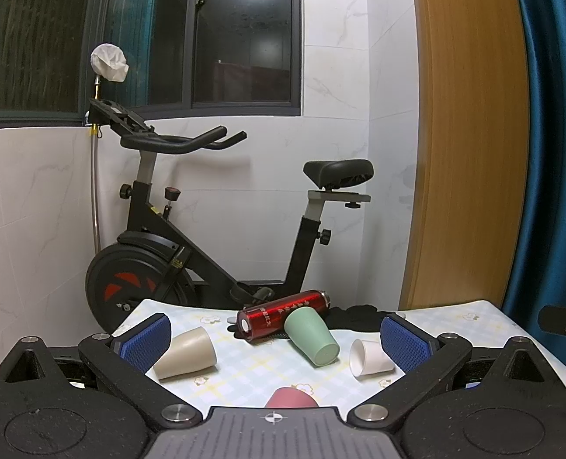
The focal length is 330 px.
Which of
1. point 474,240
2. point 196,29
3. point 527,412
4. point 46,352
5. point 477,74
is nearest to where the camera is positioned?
point 527,412

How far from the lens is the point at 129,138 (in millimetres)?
785

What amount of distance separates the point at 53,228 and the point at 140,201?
1.214ft

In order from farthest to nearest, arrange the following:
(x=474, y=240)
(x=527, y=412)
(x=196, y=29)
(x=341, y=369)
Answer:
(x=196, y=29) → (x=474, y=240) → (x=341, y=369) → (x=527, y=412)

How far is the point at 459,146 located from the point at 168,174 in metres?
1.060

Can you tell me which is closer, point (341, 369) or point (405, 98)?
point (341, 369)

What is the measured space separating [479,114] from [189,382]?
2.646ft

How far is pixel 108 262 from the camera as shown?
3.418 feet

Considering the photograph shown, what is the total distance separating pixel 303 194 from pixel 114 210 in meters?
0.806

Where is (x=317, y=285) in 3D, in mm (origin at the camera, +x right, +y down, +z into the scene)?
(149, 236, 1372)

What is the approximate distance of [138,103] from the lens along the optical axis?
129.3cm

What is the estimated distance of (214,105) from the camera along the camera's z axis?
4.253ft

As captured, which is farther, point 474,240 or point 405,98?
point 405,98

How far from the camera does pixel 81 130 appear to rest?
111.6cm

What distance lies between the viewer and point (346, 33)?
1.106 m

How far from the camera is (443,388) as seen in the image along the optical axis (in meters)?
0.071

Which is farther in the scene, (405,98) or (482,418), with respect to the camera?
(405,98)

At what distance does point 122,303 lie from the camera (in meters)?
1.084

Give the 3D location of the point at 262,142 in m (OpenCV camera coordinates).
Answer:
(-0.079, -0.338, 1.233)

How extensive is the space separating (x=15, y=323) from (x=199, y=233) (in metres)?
0.810

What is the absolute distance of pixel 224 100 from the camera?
50.85 inches

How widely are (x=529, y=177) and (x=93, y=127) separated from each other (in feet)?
5.123

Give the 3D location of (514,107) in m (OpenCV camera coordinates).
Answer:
(0.569, -0.304, 0.612)
